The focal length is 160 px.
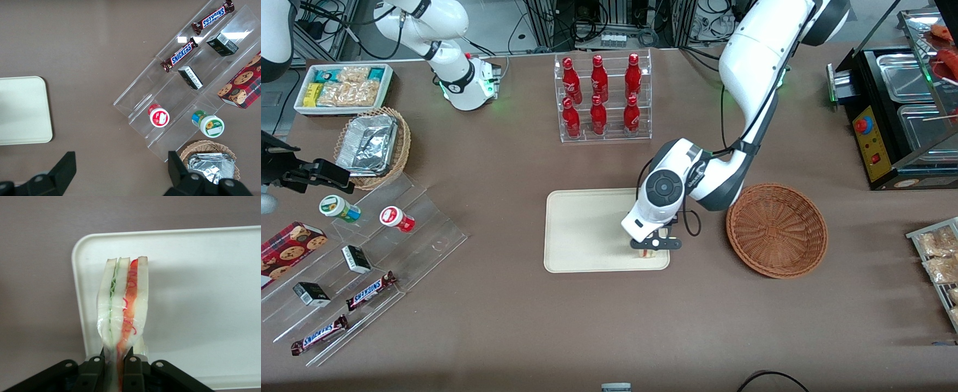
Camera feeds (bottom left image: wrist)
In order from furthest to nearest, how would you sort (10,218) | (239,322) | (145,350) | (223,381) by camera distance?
(223,381), (239,322), (10,218), (145,350)

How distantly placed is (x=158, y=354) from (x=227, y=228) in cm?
21.7

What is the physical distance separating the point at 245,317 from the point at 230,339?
0.043m

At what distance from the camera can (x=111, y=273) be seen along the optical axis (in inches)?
6.71

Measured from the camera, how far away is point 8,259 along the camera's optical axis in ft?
0.746

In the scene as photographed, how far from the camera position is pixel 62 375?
9.9cm

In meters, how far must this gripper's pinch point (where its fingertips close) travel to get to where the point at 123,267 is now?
0.085

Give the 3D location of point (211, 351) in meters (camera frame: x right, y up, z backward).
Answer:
(0.136, -0.095, -0.270)

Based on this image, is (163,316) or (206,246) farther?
(163,316)

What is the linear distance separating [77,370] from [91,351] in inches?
6.46

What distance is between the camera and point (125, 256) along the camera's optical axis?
22.5cm

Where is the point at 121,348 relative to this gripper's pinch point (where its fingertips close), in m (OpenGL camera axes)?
(0.004, 0.010, 0.036)

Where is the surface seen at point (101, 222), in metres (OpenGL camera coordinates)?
(-0.041, 0.100, -0.215)

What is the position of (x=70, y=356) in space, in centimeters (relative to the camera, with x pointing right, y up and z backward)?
(-10.5, -10.4, -27.2)

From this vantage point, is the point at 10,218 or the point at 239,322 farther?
the point at 239,322

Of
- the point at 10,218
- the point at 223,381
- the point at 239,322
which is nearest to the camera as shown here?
the point at 10,218

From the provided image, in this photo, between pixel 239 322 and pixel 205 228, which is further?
pixel 239 322

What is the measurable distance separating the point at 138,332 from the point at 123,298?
0.035 metres

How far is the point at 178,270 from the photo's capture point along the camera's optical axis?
23.2 cm

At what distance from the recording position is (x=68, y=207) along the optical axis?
0.210 metres

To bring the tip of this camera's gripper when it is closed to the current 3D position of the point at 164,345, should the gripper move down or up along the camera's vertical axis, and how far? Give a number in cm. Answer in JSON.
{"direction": "down", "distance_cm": 3.0}

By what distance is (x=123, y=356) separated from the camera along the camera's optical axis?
124 mm

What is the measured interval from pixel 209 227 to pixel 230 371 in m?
0.248

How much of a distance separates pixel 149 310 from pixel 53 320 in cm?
15.6

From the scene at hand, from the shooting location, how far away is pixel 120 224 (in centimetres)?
21.6

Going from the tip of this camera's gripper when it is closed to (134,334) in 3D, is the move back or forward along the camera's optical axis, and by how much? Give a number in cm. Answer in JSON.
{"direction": "back", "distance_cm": 3.0}

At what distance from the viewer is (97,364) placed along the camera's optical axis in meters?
0.111
